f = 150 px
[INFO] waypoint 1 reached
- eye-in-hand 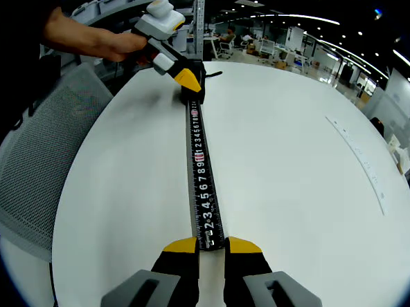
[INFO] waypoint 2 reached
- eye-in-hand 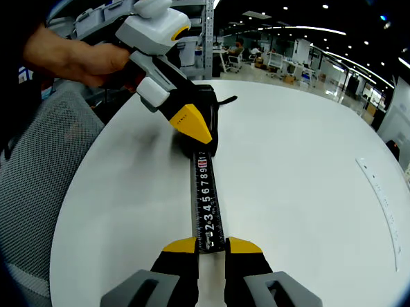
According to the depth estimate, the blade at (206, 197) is 0.136 m from the camera.
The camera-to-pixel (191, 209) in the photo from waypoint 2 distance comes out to 0.148 m.
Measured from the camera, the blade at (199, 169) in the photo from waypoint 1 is 0.160 m away.
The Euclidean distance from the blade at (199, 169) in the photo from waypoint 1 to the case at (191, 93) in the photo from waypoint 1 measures 0.168 m.
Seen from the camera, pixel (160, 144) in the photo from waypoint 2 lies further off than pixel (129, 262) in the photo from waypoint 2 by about 0.130 m.
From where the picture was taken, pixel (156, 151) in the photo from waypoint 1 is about 0.194 m away.
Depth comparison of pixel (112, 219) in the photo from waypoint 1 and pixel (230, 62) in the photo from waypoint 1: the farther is pixel (230, 62) in the photo from waypoint 1.
